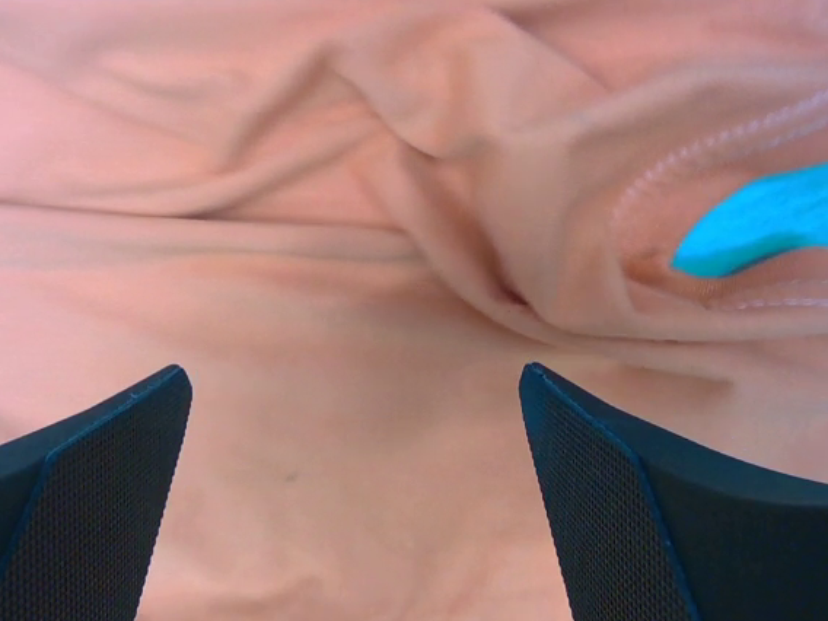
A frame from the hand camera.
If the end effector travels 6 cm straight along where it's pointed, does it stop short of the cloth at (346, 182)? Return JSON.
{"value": true}

